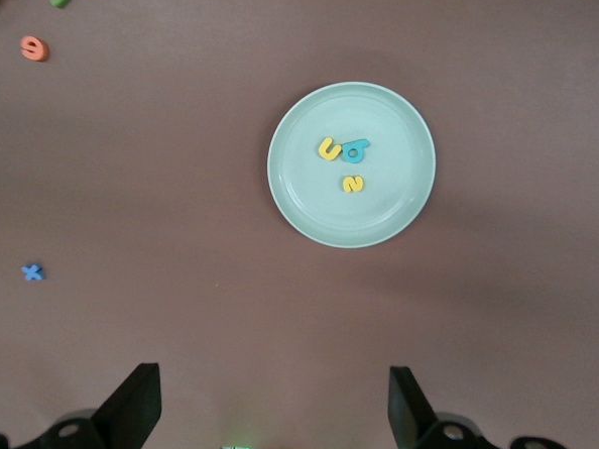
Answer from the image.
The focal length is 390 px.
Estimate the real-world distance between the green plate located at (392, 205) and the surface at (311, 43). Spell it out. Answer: eight inches
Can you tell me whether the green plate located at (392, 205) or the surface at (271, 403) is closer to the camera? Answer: the green plate located at (392, 205)
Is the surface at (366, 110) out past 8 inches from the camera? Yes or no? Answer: yes
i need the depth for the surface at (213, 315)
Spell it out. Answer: twenty-three inches
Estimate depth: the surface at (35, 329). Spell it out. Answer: twenty-four inches
